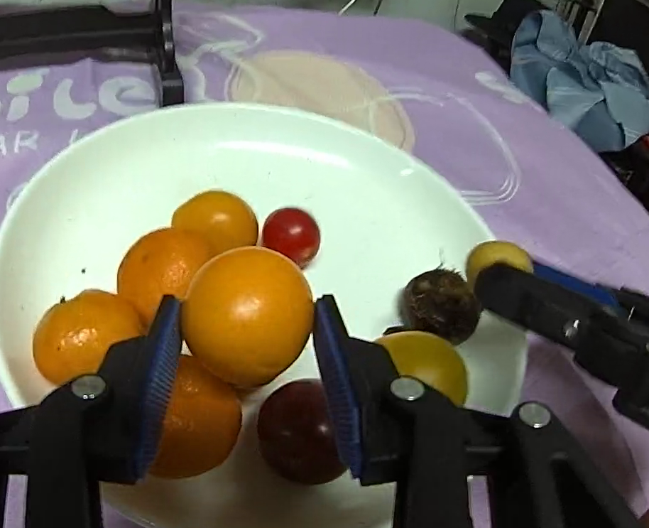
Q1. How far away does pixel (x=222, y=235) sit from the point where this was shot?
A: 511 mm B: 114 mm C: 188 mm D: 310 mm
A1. C

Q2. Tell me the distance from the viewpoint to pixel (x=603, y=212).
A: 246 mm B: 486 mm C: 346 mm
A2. C

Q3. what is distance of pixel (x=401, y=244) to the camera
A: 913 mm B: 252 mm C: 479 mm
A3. B

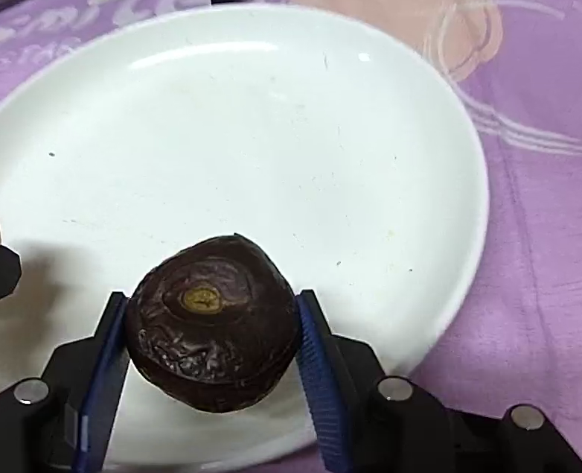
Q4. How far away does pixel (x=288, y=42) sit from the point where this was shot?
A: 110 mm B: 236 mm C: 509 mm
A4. B

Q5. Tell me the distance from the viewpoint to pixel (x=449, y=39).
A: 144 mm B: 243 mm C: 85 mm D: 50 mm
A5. B

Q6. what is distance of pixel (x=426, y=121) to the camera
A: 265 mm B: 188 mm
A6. B

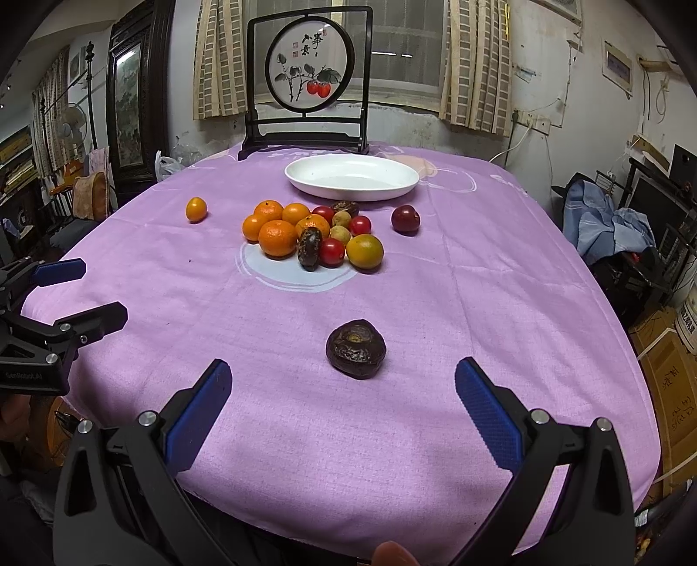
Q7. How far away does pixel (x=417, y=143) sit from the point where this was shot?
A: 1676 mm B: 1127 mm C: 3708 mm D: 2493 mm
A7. B

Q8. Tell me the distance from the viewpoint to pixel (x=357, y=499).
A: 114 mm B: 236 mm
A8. A

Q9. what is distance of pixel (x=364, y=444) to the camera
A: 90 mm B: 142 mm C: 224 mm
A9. B

